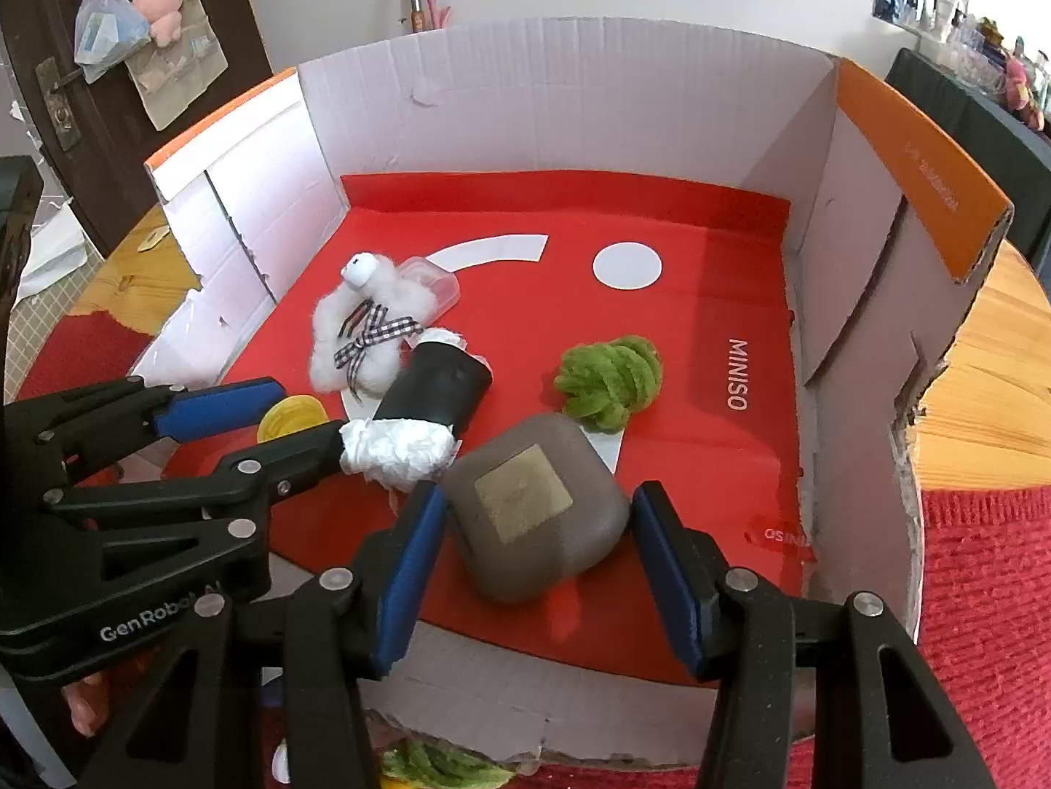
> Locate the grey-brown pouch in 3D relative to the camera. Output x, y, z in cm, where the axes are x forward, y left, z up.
11.5, -0.1, -3.7
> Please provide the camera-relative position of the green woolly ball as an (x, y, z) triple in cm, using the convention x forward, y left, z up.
14.1, -2.4, 0.0
